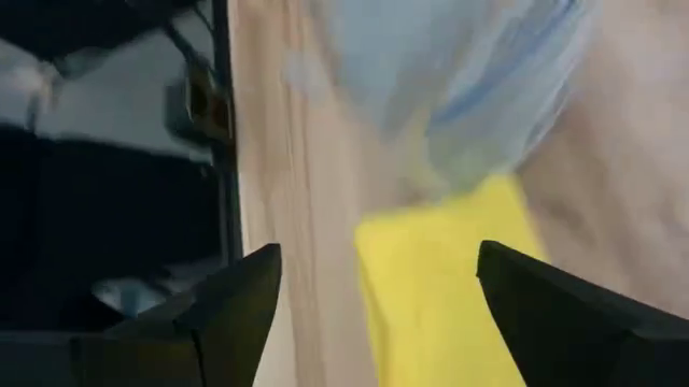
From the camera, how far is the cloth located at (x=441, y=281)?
About 20.6 centimeters.

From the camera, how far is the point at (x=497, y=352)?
About 18.5 centimeters.

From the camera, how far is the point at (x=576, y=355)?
About 6.8 centimeters.

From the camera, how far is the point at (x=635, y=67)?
About 19.1 centimeters.

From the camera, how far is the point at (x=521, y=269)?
About 8.5 centimeters.

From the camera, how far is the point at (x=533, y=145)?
About 20.3 centimeters.

